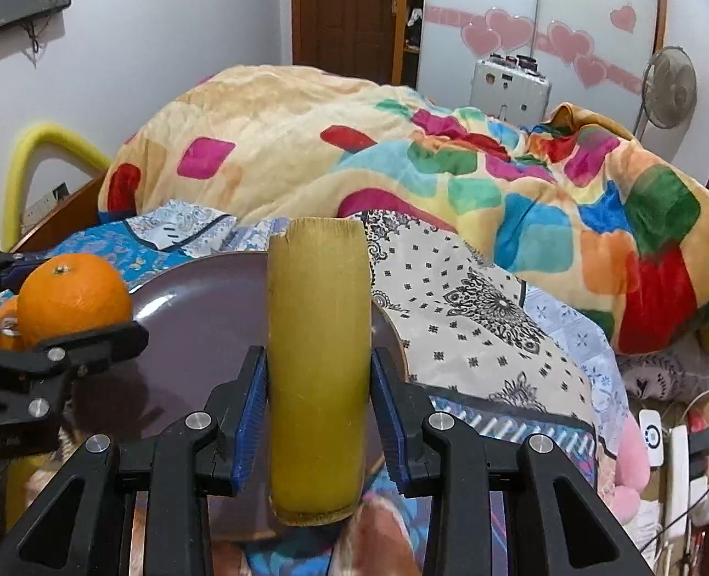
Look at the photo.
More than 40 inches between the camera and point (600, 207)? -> nope
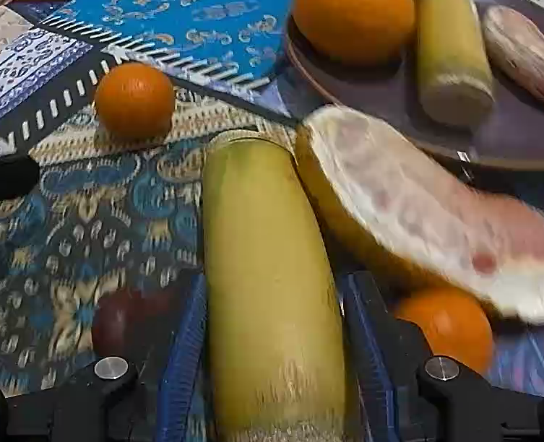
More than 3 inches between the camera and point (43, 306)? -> yep
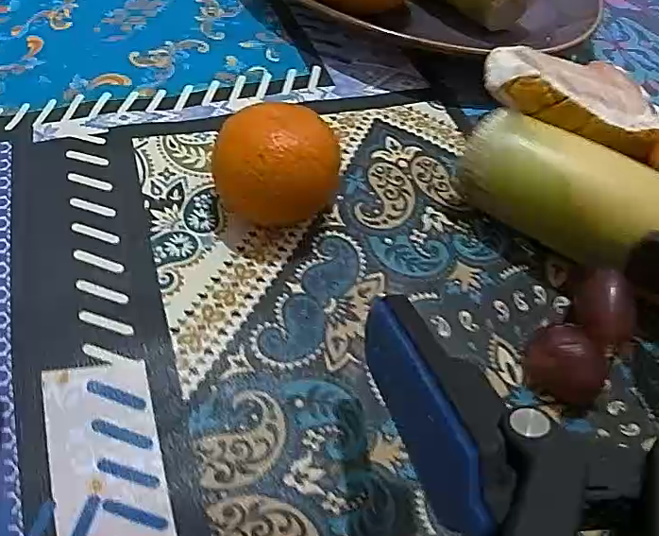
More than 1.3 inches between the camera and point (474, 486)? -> yep
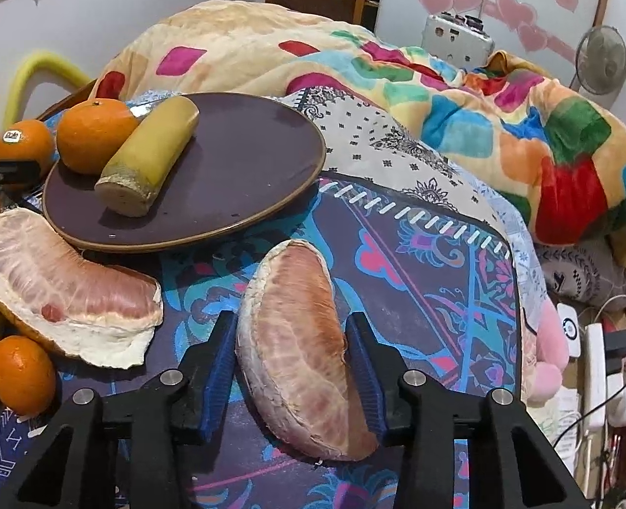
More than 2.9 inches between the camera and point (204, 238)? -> yep
